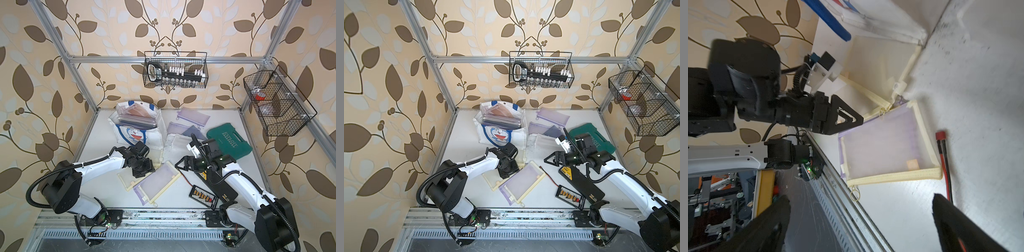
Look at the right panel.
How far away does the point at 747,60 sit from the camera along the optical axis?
17.5 centimetres

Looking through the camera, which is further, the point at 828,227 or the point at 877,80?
the point at 828,227

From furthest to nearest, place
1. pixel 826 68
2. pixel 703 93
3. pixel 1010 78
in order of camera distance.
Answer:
pixel 826 68
pixel 703 93
pixel 1010 78

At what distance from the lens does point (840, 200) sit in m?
0.397

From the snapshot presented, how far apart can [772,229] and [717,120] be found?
0.209 meters

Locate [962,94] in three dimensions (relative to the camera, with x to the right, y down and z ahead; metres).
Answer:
(0.152, -0.042, 0.198)

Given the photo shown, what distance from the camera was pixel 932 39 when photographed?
23.3 centimetres

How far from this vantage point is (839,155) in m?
0.404

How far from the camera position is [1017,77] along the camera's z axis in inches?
6.29

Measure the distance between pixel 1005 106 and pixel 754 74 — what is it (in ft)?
1.012

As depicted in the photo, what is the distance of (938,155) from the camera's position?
0.217 meters

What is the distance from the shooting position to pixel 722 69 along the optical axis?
170mm

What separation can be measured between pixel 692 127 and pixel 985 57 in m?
0.411

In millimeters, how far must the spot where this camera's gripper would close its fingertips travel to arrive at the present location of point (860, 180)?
250

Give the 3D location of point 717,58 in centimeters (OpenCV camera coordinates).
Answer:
(-16.0, -7.3, 16.4)

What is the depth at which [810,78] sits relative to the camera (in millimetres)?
276

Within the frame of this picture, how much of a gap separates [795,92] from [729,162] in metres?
0.283

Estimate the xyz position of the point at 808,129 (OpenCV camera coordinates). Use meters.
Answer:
(-0.087, 0.005, 0.264)

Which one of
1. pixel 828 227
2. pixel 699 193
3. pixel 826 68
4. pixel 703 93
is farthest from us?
pixel 699 193

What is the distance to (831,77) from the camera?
0.285 m

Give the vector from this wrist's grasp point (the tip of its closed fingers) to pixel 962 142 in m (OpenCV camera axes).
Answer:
(0.147, -0.028, 0.100)

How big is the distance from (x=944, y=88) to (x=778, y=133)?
0.830m

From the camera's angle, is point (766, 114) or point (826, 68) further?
point (826, 68)

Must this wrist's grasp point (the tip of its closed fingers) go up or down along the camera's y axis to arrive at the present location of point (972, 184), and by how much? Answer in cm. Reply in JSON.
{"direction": "down", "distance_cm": 2.4}

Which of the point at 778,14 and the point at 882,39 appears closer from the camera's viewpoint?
the point at 882,39

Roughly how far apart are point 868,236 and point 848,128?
0.732 feet

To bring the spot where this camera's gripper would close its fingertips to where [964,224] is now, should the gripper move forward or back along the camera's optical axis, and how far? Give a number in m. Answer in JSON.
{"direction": "back", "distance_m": 0.026}
